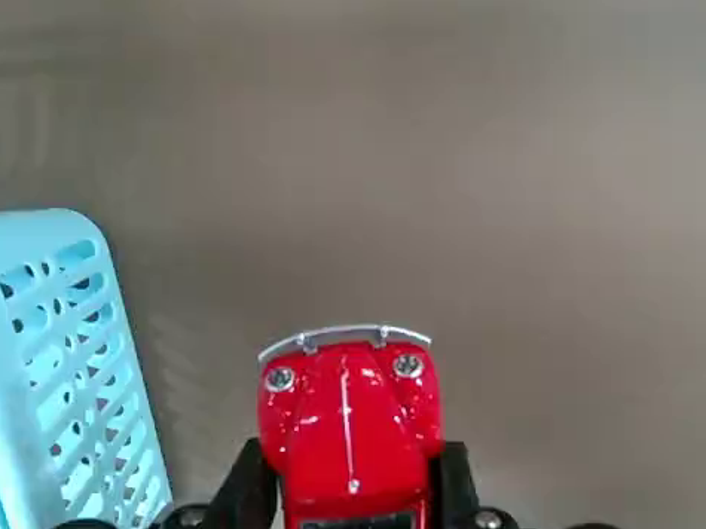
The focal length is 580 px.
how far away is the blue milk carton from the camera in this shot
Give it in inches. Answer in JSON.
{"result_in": null}
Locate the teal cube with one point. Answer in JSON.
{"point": null}
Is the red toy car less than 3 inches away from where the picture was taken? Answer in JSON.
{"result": false}
